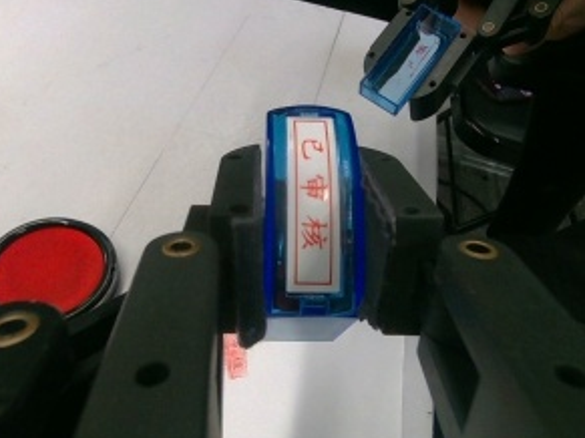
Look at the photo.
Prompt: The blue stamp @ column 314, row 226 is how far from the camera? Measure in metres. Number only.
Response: 0.099

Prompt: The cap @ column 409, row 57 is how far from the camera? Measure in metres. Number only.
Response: 0.208

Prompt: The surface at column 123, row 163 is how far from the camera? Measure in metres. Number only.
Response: 0.294

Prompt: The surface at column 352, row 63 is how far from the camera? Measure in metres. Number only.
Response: 0.419

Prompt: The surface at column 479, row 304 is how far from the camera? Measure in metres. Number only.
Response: 0.066

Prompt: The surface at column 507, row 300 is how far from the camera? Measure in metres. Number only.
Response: 0.067

